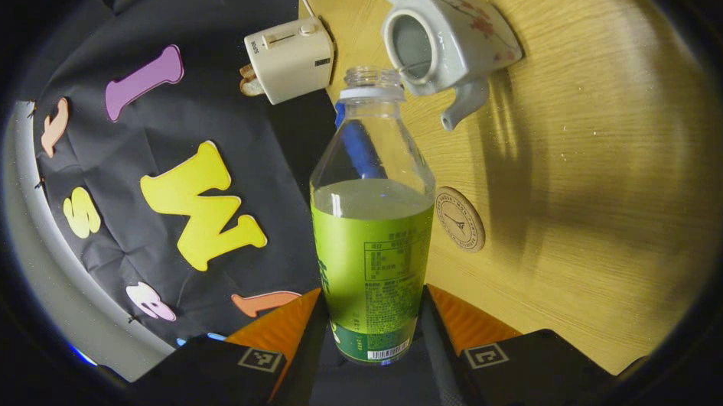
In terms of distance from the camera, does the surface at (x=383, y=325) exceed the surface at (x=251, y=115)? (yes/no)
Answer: no
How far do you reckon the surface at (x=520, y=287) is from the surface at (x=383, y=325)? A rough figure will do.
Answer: About 186 millimeters.
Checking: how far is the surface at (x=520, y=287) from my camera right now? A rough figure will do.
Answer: 204 millimeters.
